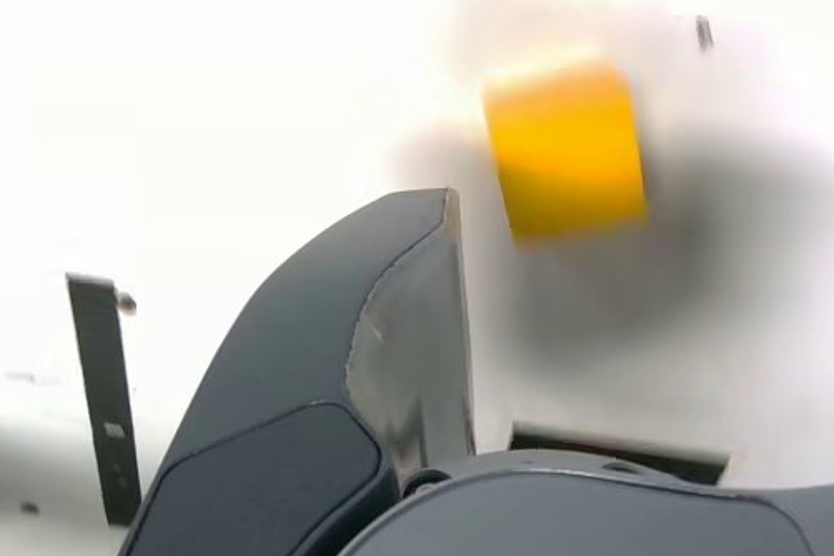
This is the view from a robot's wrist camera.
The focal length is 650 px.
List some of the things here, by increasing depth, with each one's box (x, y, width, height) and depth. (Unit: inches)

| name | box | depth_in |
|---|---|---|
| yellow cube | [483, 62, 165, 178] | 7.2 |
| black strip | [67, 275, 74, 251] | 10.4 |
| black strip | [509, 426, 218, 58] | 11.3 |

